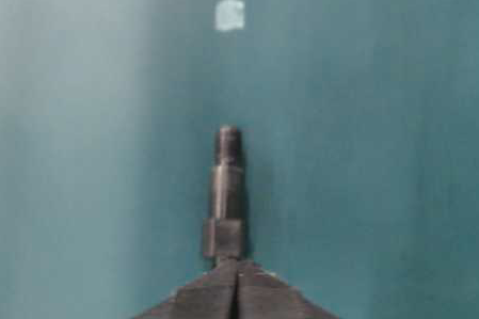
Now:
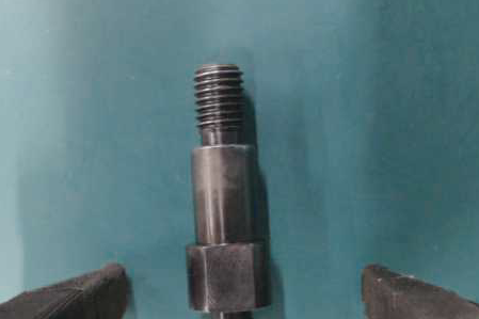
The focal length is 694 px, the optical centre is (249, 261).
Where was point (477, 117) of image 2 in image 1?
[366, 160]
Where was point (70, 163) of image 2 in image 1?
[136, 156]
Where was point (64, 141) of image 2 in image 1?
[134, 143]
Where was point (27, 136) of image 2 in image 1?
[114, 138]
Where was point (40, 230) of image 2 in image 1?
[113, 191]
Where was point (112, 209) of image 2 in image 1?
[156, 184]
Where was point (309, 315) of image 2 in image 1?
[264, 260]
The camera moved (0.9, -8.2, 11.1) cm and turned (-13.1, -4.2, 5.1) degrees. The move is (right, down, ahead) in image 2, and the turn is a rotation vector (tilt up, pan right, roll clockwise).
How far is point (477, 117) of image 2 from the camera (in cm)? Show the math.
Match in image 1: (366, 160)
Lens distortion: small
Without the rotation = (366, 160) rotated by (13.1, 4.2, -5.1) degrees = (411, -27)
Parallax in y = -27 - 117 = -144 px
Pixels from centre = -27 - 261 = -288 px
Depth = (focal length × move down - pixels from centre × move ahead) / parallax = (694 × (-8.2) - (-288) × 11.1) / (-144) = (-5690.8 - (-3196.8)) / (-144) = -2494 / (-144) = 17.3 cm
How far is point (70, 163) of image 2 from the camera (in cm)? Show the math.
Match in image 1: (136, 156)
Lens distortion: small
Without the rotation = (136, 156) rotated by (13.1, 4.2, -5.1) degrees = (166, -4)
Parallax in y = -4 - 163 = -167 px
Pixels from centre = -4 - 261 = -265 px
Depth = (focal length × move down - pixels from centre × move ahead) / parallax = (694 × (-8.2) - (-265) × 11.1) / (-167) = (-5690.8 - (-2941.5)) / (-167) = -2749.3 / (-167) = 16.5 cm
